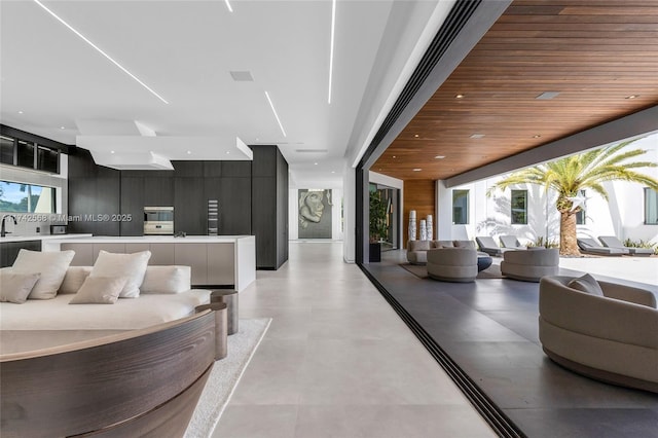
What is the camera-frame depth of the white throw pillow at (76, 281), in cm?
364.8
